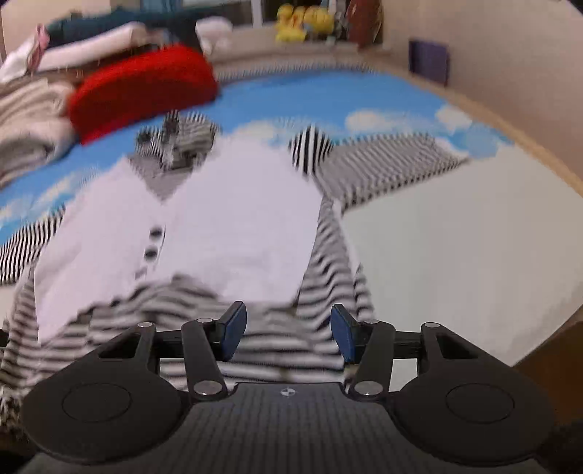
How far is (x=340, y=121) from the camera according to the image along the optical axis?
636mm

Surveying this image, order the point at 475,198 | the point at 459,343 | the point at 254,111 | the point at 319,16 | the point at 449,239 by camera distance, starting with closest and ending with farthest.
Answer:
the point at 459,343
the point at 449,239
the point at 475,198
the point at 254,111
the point at 319,16

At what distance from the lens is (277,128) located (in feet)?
2.055

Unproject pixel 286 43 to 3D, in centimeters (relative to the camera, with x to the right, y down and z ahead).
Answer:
(-2.2, -105.4, 113.3)

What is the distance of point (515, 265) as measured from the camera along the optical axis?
289 millimetres

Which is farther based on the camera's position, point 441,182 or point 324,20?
point 324,20

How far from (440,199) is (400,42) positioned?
1302 millimetres

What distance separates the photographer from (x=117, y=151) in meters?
0.688

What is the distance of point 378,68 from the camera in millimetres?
1121

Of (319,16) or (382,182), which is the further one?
(319,16)

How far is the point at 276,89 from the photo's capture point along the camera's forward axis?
90.5 cm

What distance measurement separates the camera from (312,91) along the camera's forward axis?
2.778 feet

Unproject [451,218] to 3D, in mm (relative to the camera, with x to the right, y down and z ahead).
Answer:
(243, -42, 362)

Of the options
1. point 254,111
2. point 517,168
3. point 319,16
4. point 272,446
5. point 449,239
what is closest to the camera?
point 272,446

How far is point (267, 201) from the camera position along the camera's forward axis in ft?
1.190

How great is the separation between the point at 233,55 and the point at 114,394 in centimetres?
148.6

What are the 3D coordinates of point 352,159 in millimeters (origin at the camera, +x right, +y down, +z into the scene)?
(114, -163, 485)

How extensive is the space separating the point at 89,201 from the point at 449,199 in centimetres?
63.4

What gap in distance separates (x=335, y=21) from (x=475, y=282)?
5.074 feet

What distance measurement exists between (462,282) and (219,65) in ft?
4.646

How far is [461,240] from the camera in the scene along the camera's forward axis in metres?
0.331

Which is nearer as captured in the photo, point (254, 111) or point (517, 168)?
point (517, 168)

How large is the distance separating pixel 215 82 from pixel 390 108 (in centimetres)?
61.4
